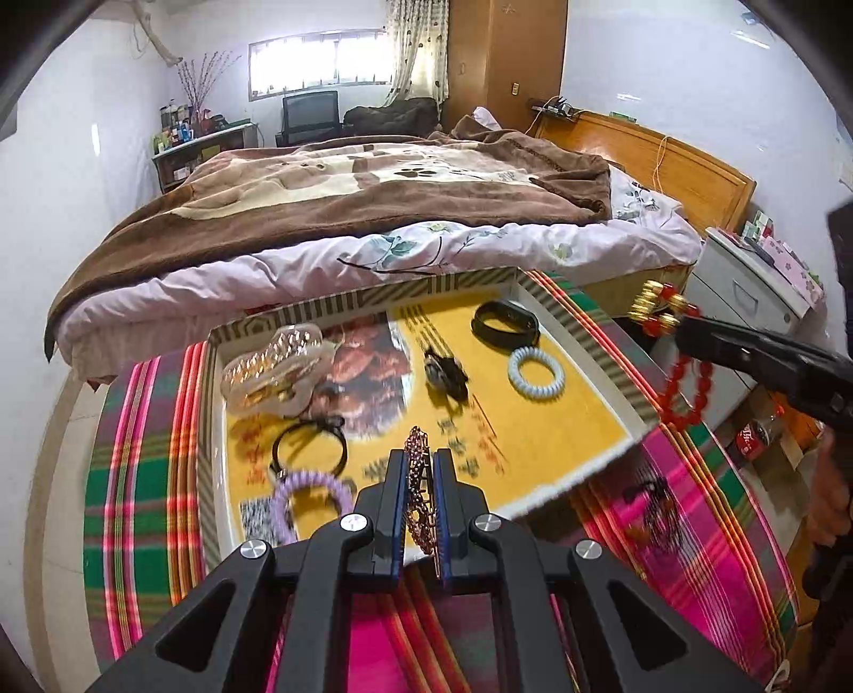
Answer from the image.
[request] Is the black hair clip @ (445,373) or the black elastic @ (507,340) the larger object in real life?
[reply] black elastic
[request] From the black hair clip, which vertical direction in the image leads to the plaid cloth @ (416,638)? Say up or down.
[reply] down
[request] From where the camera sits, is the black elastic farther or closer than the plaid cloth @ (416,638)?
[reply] farther
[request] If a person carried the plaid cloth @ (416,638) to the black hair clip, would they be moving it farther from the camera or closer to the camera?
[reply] farther
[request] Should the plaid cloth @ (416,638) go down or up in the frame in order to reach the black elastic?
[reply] up
